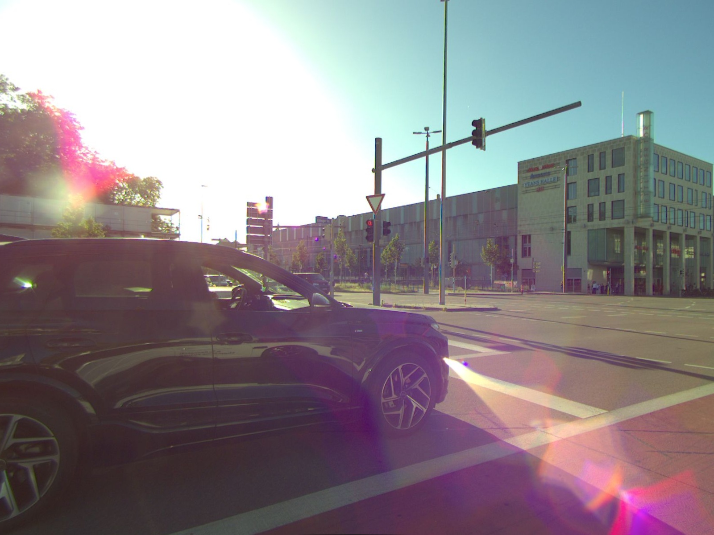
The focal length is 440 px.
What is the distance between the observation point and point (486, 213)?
79.1 m

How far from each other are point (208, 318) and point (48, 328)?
2.16 meters

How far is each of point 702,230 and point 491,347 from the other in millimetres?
84758

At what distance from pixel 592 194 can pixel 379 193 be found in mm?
58916

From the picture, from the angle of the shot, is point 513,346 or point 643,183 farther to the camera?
point 643,183

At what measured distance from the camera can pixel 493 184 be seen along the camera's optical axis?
78.1 meters

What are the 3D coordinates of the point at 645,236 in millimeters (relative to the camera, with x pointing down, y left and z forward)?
(-4251, -41171, 62992)

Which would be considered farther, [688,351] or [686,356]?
[688,351]

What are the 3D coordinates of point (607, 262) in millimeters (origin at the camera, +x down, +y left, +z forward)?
(-760, -41553, 73217)

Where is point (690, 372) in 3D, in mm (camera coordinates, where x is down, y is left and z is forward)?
(1537, -5052, 6671)

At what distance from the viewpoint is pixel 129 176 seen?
6329 cm

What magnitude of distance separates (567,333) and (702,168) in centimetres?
8323

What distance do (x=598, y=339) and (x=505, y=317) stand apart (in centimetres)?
426

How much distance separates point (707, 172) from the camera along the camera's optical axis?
7445cm

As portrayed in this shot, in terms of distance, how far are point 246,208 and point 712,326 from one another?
2771 cm

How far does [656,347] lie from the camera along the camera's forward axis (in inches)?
345

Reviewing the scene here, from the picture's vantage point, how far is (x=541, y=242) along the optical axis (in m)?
70.4

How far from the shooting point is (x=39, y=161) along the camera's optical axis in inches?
2017

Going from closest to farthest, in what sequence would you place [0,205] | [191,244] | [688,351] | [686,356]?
[191,244], [686,356], [688,351], [0,205]

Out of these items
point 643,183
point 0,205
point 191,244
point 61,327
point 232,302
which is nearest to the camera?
point 61,327

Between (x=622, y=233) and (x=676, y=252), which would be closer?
(x=622, y=233)

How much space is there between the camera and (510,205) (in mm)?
75341

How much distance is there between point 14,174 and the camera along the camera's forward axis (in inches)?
1782
